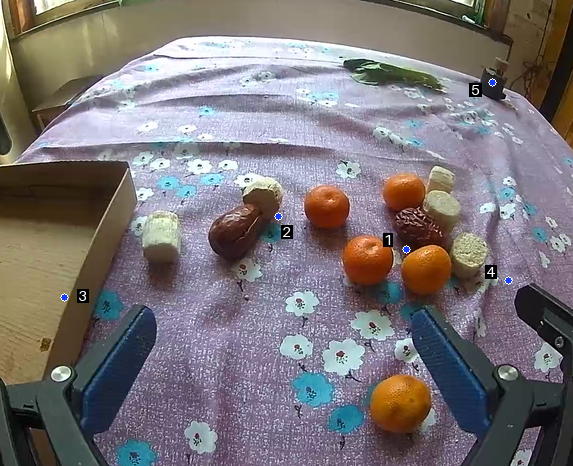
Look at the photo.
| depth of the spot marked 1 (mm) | 222 |
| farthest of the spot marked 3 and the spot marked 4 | spot marked 4 |
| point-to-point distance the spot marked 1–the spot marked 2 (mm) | 104 |
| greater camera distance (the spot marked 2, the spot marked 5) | spot marked 5 |
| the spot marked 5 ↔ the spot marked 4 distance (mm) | 517 |
